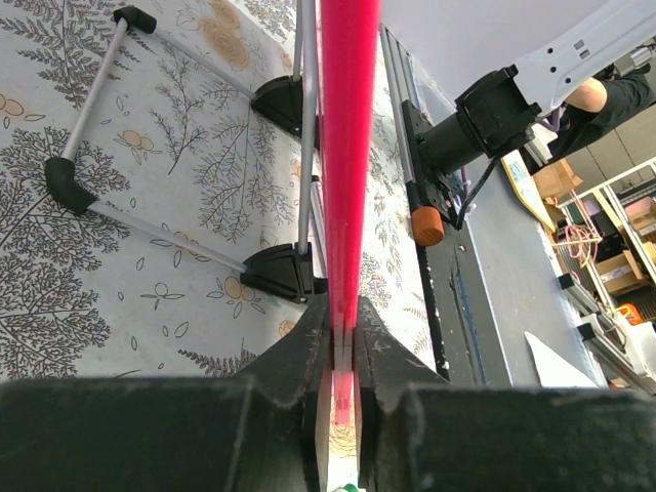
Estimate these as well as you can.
Q1. Checking: how far is the spot at (472, 52) from my camera right now?
A1. 79.2 cm.

Q2. distance the spot at (202, 152) and the spot at (160, 353)
A2. 13.0 cm.

Q3. Measure the straight-line distance from the spot at (253, 311) to the spot at (472, 52).
A3. 73.8 cm.

